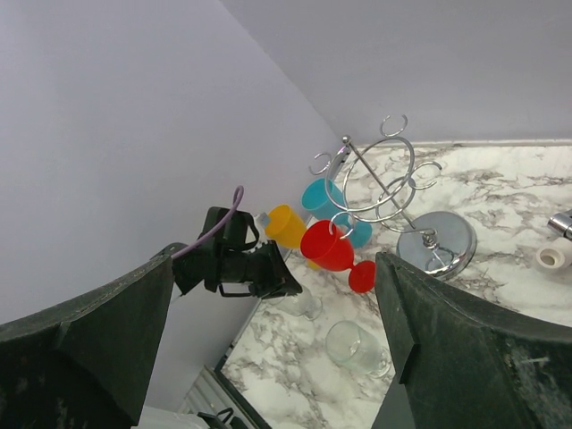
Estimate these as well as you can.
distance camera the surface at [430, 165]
79.8 cm
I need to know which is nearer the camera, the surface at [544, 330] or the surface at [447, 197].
The surface at [544, 330]
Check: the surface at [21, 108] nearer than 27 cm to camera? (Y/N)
N
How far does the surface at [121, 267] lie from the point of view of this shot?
75.0 cm
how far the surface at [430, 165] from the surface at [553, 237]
30.6 cm
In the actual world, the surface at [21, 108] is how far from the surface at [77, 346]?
71.1 cm
